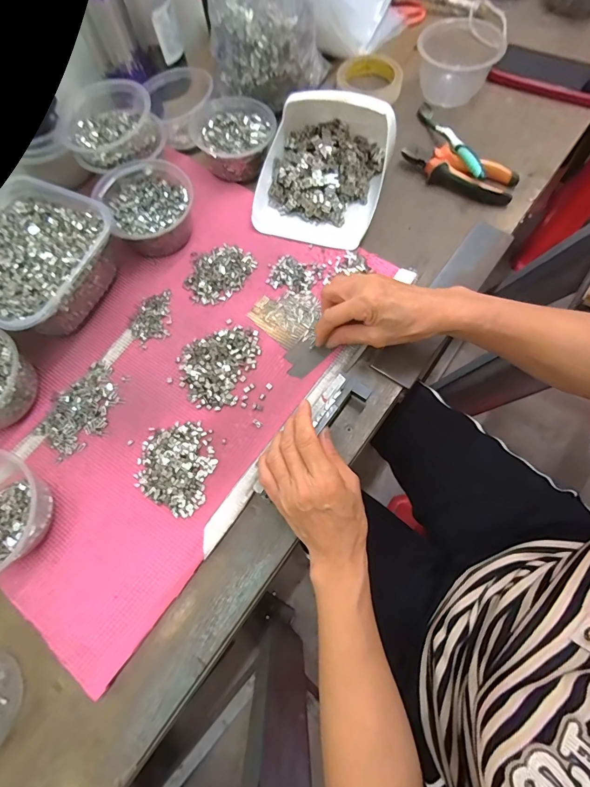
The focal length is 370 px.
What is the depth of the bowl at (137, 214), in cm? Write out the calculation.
Opposite edges: (91, 195), (194, 195)
Real span across the line of sight ≈ 12.8 cm
Apparent span = 194 - 91 = 103 px
Depth = focal length · real span / apparent span = 370 · 12.8 / 103 = 46.0 cm
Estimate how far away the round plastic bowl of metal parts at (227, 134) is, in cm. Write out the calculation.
Opposite edges: (188, 129), (276, 129)
Real span across the line of sight ≈ 12.1 cm
Apparent span = 276 - 188 = 88 px
Depth = focal length · real span / apparent span = 370 · 12.1 / 88 = 50.9 cm
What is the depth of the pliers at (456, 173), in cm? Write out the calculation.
Opposite edges: (401, 151), (512, 193)
Real span across the line of sight ≈ 15.8 cm
Apparent span = √((512 - 401)² + (193 - 151)²) = 119 px
Depth = focal length · real span / apparent span = 370 · 15.8 / 119 = 49.1 cm
